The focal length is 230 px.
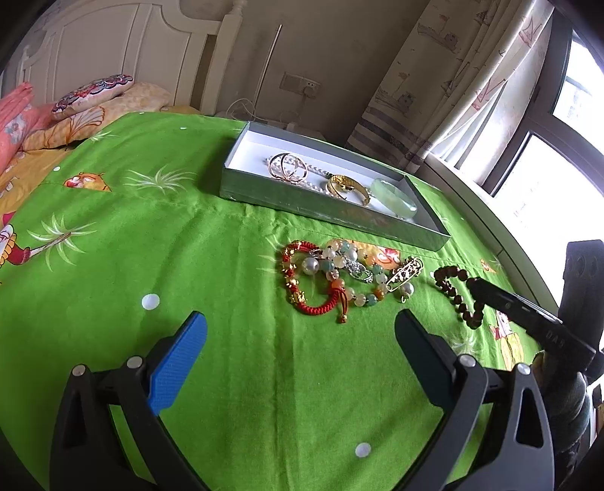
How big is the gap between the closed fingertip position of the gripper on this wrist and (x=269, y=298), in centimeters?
3.2

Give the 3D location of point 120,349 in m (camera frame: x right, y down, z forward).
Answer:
(-0.102, 0.057, 0.092)

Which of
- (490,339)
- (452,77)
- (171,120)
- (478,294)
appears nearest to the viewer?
(478,294)

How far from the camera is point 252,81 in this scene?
83.0 centimetres

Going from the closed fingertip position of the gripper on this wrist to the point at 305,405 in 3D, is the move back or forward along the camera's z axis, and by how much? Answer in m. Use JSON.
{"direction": "back", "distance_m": 0.020}

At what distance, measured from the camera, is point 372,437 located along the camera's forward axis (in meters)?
0.103

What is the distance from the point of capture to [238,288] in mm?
151

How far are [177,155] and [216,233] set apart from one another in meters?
0.147

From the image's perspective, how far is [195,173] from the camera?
22.4cm

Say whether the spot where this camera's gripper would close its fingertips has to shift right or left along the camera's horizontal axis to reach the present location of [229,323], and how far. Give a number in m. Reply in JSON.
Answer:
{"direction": "left", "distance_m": 0.043}

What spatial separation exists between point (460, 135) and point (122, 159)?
0.890 metres

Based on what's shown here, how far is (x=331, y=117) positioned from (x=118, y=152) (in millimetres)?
1028

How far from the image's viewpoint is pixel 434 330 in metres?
0.184

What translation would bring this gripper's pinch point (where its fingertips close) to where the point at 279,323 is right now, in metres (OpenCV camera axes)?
(-0.014, 0.014, 0.014)

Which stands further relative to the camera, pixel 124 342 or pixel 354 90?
pixel 354 90

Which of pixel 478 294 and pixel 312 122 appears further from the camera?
pixel 312 122

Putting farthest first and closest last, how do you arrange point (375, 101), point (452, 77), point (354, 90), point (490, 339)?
1. point (354, 90)
2. point (375, 101)
3. point (452, 77)
4. point (490, 339)

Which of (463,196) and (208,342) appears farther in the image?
(463,196)

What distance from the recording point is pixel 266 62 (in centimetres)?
72.2

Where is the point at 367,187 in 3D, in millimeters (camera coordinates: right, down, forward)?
(103, -95, 343)

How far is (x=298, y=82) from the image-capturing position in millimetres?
867

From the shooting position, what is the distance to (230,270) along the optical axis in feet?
0.521

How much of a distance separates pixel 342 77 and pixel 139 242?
1117 mm

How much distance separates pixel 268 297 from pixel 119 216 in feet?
0.472

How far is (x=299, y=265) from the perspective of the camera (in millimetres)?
185

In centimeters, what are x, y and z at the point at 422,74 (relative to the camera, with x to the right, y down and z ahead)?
(44.9, -64.2, 58.8)

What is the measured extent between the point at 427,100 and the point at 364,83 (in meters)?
0.392
